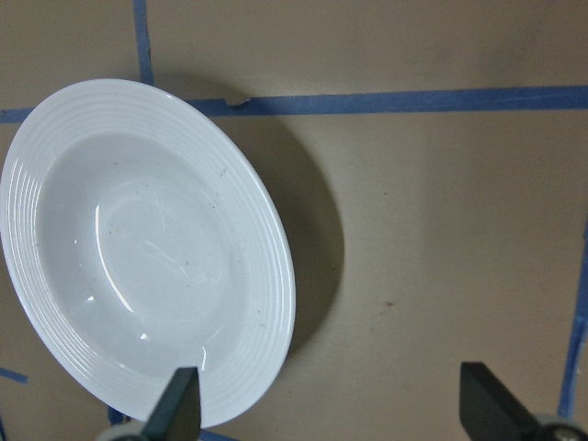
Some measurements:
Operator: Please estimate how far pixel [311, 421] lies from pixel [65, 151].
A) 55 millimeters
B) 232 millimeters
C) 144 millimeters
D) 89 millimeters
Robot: B
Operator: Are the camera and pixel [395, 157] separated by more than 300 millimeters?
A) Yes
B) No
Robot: B
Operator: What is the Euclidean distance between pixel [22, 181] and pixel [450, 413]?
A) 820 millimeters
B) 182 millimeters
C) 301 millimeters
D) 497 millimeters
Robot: C
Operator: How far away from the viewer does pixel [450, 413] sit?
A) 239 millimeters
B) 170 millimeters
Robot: A
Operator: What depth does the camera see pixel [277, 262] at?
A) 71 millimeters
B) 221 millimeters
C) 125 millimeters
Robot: B
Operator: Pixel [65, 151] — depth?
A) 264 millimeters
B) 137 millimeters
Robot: A
